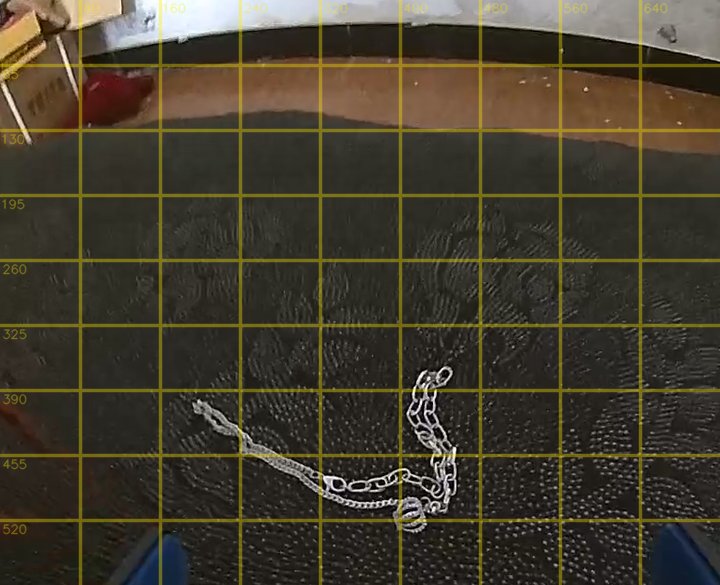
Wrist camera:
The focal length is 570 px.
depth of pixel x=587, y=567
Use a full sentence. From the viewpoint of this photo, pixel x=587, y=567 is 173 mm away.
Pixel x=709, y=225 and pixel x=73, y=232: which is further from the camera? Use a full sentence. From the camera's viewpoint, the farther of pixel x=709, y=225 and pixel x=73, y=232 is pixel x=73, y=232.
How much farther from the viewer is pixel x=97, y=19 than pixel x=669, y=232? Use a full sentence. The offset in depth of pixel x=97, y=19 relative to pixel x=669, y=232 is 1117 mm.
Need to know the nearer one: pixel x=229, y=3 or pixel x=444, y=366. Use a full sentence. Pixel x=229, y=3 and pixel x=444, y=366 differ in depth, and the closer of them is pixel x=444, y=366.
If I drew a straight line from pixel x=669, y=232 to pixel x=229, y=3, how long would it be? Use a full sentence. Pixel x=669, y=232 and pixel x=229, y=3 are 1534 mm apart.
